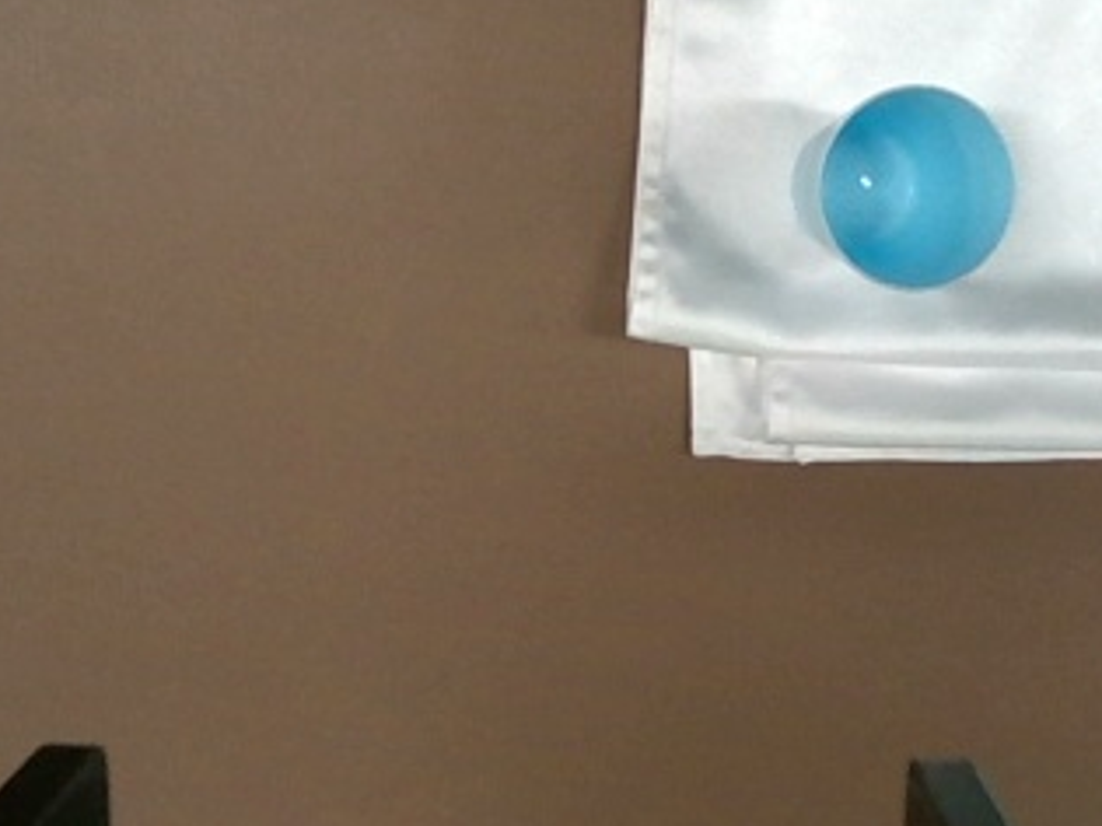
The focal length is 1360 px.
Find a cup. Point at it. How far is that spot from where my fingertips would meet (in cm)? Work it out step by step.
Where the fingertips would meet: at (509, 822), depth ~ 16.4 cm
Cup: at (911, 187), depth ~ 51.1 cm
Ahead = object depth - fingertip depth = 51.1 - 16.4 = 34.7 cm
Right of the fingertips ~ 12.9 cm
Down from the fingertips ~ -10.8 cm
Total distance = sqrt(ahead**2 + right**2 + down**2) = sqrt(34.7**2 + 12.9**2 + (-10.8)**2) = 38.6 cm
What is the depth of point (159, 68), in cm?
56.9
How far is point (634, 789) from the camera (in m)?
0.611
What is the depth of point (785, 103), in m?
0.575
